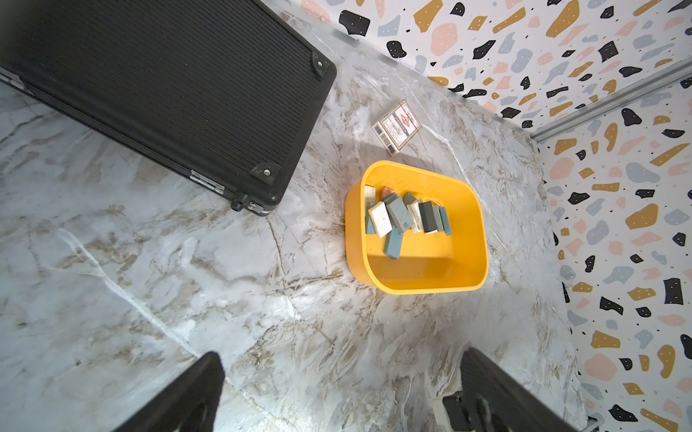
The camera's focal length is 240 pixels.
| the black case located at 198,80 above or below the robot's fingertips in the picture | above |
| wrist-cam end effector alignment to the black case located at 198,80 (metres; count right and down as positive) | (-0.137, -0.099) |
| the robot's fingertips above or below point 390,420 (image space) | above |
